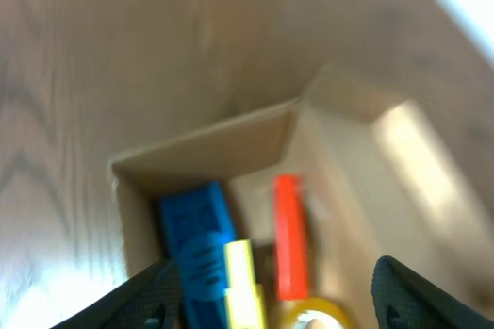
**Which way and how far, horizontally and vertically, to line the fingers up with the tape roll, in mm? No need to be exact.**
right: 31 / down: 138

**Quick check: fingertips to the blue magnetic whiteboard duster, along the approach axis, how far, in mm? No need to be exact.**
146

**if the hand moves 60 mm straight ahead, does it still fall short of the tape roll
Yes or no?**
Yes.

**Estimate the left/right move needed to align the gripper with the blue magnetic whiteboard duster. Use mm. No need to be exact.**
left: 66

